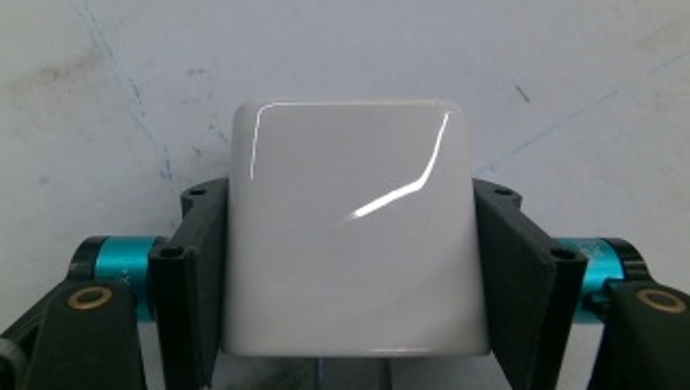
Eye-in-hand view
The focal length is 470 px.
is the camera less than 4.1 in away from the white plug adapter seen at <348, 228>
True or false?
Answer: True
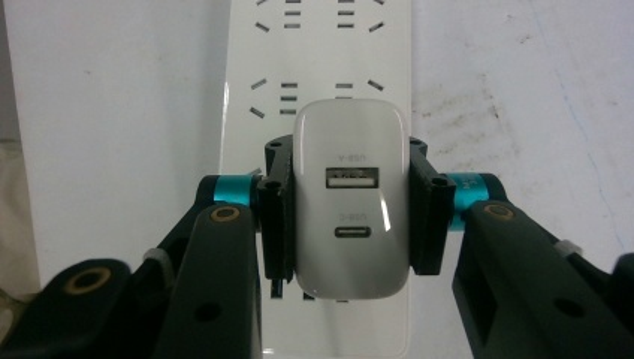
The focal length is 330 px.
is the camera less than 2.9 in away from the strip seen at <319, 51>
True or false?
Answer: False
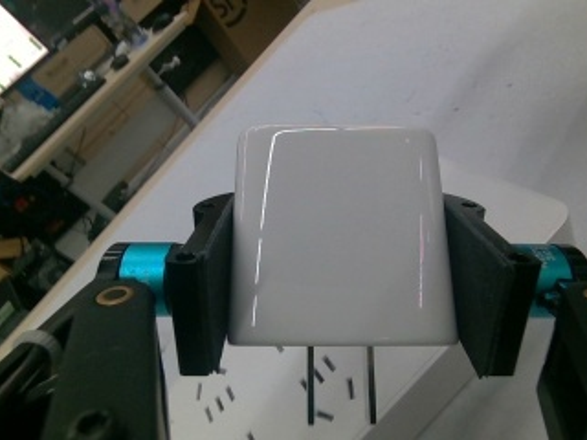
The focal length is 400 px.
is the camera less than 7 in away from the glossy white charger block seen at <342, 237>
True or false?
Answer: True
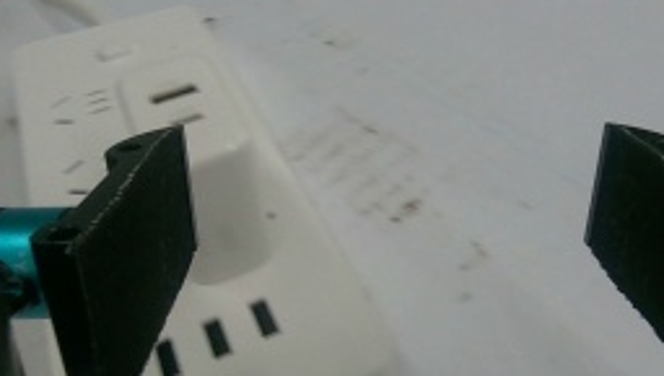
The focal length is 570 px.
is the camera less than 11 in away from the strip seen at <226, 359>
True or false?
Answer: True
